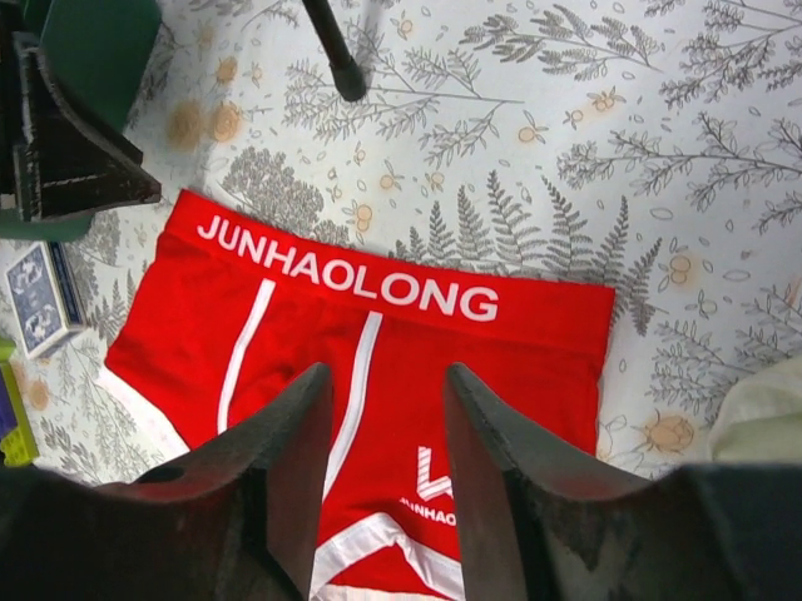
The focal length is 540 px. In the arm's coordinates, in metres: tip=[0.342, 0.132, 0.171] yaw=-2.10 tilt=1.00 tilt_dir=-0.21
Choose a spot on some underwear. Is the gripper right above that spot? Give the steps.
Underwear: pixel (261, 303)
Going straight down, the gripper lands at: (523, 352)
Gap right in the picture ≈ -0.180 m
Gap up in the picture ≈ 0.032 m
Picture right, in the arm's axes = (cos(yaw), sin(yaw)) = (cos(-2.10), sin(-2.10)) = (-0.505, -0.863)
Picture up, in the arm's axes = (-sin(yaw), cos(yaw)) = (0.863, -0.505)
Move = gap right * picture right + gap up * picture up = -0.180 * (-0.505, -0.863) + 0.032 * (0.863, -0.505) = (0.119, 0.139) m
New position = tip + move = (0.342, 0.132) + (0.119, 0.139) = (0.461, 0.271) m
Distance to move = sqrt(0.119^2 + 0.139^2) = 0.183 m
Lined up (within 0.02 m)? 0.183 >= 0.02, so no
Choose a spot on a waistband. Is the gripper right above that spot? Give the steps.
Waistband: pixel (552, 313)
Going straight down, the gripper lands at: (523, 352)
Gap right in the picture ≈ 0.016 m
Gap up in the picture ≈ 0.020 m
Picture right, in the arm's axes = (cos(yaw), sin(yaw)) = (cos(-2.10), sin(-2.10)) = (-0.505, -0.863)
Picture up, in the arm's axes = (-sin(yaw), cos(yaw)) = (0.863, -0.505)
Move = gap right * picture right + gap up * picture up = 0.016 * (-0.505, -0.863) + 0.020 * (0.863, -0.505) = (0.009, -0.024) m
New position = tip + move = (0.342, 0.132) + (0.009, -0.024) = (0.351, 0.108) m
Distance to move = sqrt(0.009^2 + (-0.024)^2) = 0.026 m
Lined up (within 0.02 m)? 0.026 >= 0.02, so no
